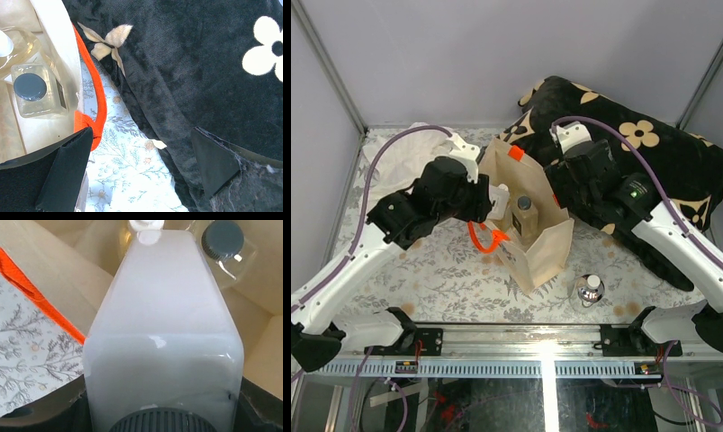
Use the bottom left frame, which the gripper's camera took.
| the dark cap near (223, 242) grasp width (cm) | 4 |
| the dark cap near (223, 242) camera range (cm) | 25 |
